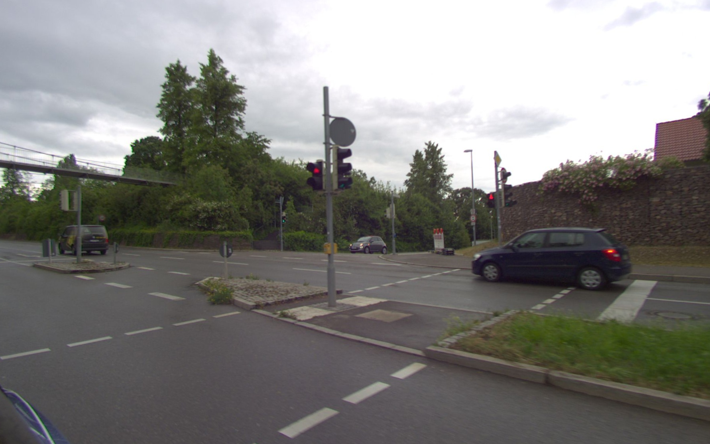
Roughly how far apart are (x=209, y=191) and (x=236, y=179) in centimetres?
691

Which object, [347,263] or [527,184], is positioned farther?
[527,184]

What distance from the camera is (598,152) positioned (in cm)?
1744

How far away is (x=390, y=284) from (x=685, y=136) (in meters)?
27.8

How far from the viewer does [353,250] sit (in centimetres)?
3224

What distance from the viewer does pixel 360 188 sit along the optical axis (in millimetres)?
45014

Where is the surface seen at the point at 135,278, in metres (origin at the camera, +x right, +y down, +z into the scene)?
(-7.22, 1.79, 13.08)

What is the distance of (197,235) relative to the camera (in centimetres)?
3130

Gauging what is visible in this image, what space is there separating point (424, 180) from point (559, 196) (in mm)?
43239

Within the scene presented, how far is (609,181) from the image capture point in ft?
53.7

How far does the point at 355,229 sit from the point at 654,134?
83.0 ft

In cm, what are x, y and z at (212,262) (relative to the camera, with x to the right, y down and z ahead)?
(-705, 196, 1963)

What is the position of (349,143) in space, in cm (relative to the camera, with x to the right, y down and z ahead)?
(-10, -156, 809)

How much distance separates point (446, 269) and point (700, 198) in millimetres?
9796

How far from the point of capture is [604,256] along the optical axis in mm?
9170

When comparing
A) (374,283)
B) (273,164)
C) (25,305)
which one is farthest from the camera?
(273,164)

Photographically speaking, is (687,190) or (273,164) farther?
(273,164)

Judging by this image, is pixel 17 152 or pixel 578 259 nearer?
pixel 578 259

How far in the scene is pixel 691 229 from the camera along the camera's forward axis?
14.9 meters

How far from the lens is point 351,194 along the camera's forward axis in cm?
4540

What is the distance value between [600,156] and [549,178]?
2200 millimetres

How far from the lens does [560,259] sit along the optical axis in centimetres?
977

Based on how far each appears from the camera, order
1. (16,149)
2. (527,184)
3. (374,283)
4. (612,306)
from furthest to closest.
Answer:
1. (16,149)
2. (527,184)
3. (374,283)
4. (612,306)
